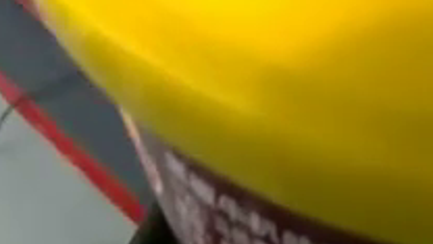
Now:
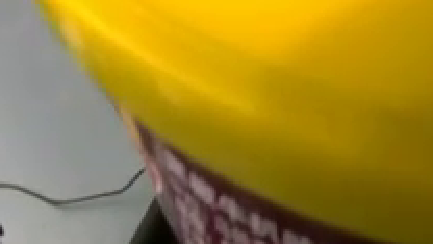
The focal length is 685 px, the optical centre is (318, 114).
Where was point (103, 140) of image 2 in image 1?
out of view
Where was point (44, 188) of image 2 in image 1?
out of view
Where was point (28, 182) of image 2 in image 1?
out of view
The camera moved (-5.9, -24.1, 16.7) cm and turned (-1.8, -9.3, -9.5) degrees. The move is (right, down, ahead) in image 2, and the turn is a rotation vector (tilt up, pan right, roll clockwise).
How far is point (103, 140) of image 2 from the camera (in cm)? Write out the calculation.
Same point in image 1: out of view, so can't triangulate
Depth by eye ≈ 142.8 cm
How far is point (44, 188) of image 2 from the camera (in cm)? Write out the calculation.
Same point in image 1: out of view, so can't triangulate
Depth by eye ≈ 137.8 cm
